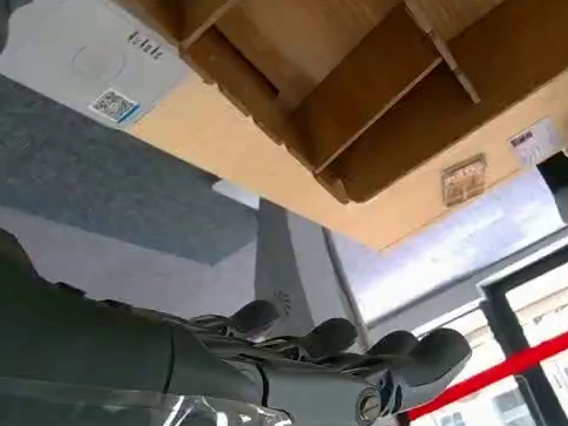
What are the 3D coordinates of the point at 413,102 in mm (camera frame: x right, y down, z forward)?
(79, -67, 305)

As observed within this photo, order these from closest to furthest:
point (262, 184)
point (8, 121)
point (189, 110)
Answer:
point (189, 110), point (262, 184), point (8, 121)

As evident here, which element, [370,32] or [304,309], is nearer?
[370,32]

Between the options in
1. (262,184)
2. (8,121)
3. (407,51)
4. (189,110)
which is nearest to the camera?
(407,51)

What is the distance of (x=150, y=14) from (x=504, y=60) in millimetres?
188

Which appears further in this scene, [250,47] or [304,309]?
[304,309]

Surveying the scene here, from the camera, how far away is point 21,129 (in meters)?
1.355

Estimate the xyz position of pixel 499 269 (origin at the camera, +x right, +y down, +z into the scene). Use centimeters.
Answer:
(141.8, 37.1, 321.8)

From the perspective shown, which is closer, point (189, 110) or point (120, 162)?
point (189, 110)

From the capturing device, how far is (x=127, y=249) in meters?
1.961

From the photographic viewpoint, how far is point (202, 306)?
257.9 cm

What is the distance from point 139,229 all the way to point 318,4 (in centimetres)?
168.0

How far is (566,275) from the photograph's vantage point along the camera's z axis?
10.911 ft

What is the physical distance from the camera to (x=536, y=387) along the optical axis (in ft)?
10.017

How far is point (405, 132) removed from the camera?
11.91 inches

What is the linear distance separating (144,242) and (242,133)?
1590 millimetres

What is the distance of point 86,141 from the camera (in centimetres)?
144.6

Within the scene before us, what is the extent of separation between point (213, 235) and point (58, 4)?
5.804 feet

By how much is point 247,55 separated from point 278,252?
1206 mm

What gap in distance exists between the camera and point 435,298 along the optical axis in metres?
3.386

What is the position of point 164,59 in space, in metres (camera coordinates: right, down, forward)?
(-0.073, -0.095, 0.323)

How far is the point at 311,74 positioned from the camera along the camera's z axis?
1.035ft

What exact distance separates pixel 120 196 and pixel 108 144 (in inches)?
9.96
